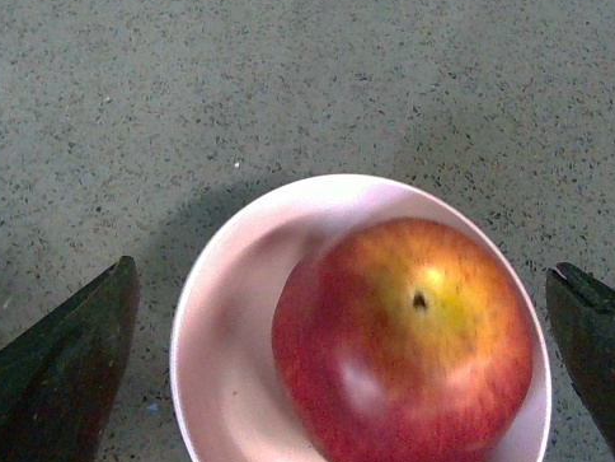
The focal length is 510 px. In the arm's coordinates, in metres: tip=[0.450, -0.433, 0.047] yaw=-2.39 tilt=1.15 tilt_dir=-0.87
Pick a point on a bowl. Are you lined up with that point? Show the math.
Bowl: pixel (236, 419)
Going straight down, the gripper lands at: (302, 343)
Error right in the picture ≈ -0.014 m
Error up in the picture ≈ -0.011 m
Picture right, in the arm's axes = (cos(yaw), sin(yaw)) = (cos(-2.39), sin(-2.39)) = (-0.731, -0.683)
Picture up, in the arm's axes = (-sin(yaw), cos(yaw)) = (0.683, -0.731)
Move = error right × picture right + error up × picture up = -0.014 × (-0.731, -0.683) + (-0.011) × (0.683, -0.731) = (0.003, 0.018) m
Goal = tip + move = (0.450, -0.433) + (0.003, 0.018) = (0.453, -0.415) m
Length of the move = √(0.003² + 0.018²) = 0.018 m
Lined up (within 0.02 m)? 0.018 < 0.02, so yes
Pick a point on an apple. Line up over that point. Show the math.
Apple: pixel (403, 348)
Going straight down, the gripper lands at: (302, 343)
Error right in the picture ≈ 0.023 m
Error up in the picture ≈ -0.005 m
Picture right, in the arm's axes = (cos(yaw), sin(yaw)) = (cos(-2.39), sin(-2.39)) = (-0.731, -0.683)
Picture up, in the arm's axes = (-sin(yaw), cos(yaw)) = (0.683, -0.731)
Move = error right × picture right + error up × picture up = 0.023 × (-0.731, -0.683) + (-0.005) × (0.683, -0.731) = (-0.020, -0.012) m
Goal = tip + move = (0.450, -0.433) + (-0.020, -0.012) = (0.430, -0.445) m
Length of the move = √((-0.020)² + (-0.012)²) = 0.023 m
Lined up before moving (within 0.02 m)? 0.023 ≥ 0.02, so no
